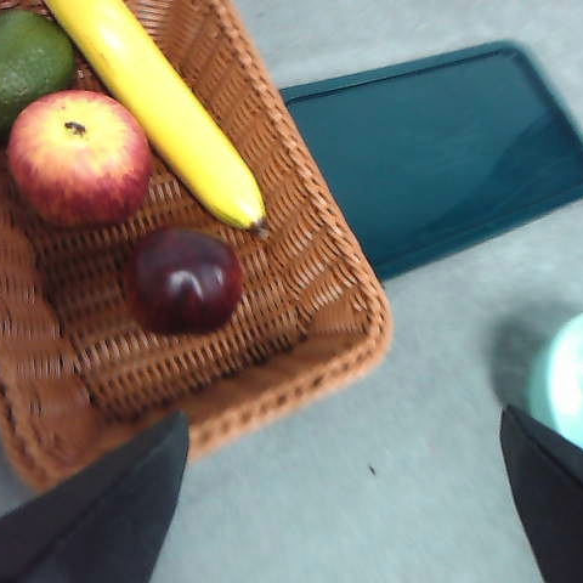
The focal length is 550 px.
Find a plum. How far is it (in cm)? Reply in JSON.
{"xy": [182, 272], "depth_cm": 27.7}
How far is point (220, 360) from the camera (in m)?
0.326
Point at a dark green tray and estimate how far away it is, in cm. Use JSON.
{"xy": [443, 151], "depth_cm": 44.4}
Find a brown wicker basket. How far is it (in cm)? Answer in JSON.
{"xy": [74, 379], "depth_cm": 29.7}
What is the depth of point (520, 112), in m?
0.486
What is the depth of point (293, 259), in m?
0.344
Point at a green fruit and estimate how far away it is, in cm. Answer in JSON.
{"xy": [15, 61], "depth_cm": 29.7}
